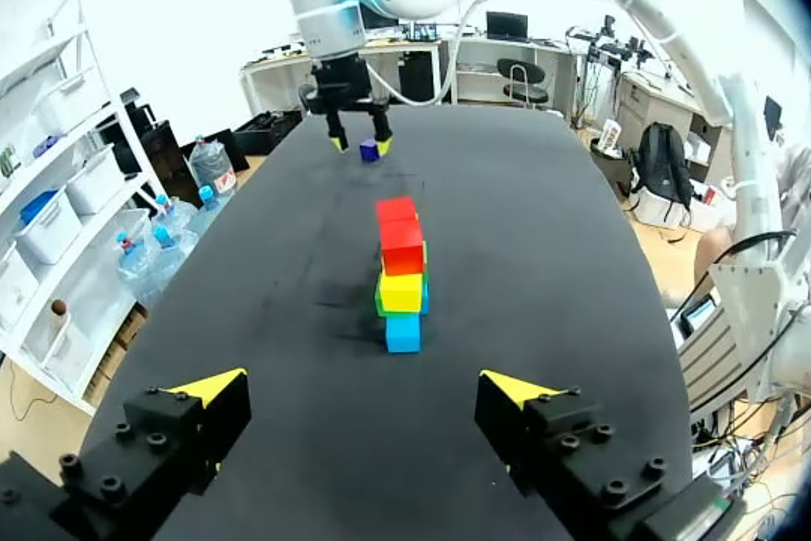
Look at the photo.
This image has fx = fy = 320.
How much is the width of the red cube at (401,237), in metres?
=> 0.031 m.
Which one is deeper in the image, the yellow cube at (401,291) or the small purple cube at (368,149)?
=> The small purple cube.
Q: distance between the yellow cube at (401,291) and the small purple cube at (368,149), in metres?
=> 0.378 m.
i need the depth for the red cube at (401,237)
Measure in metres.
=> 0.232 m.
